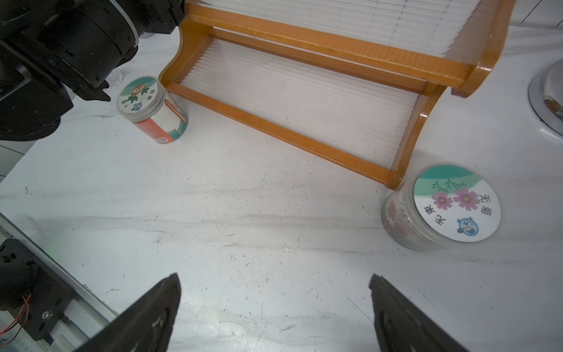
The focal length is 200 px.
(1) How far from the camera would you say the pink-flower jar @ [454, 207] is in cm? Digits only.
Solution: 19.7
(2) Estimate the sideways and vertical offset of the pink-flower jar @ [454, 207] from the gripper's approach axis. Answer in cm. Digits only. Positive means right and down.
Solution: +18.0, +2.7
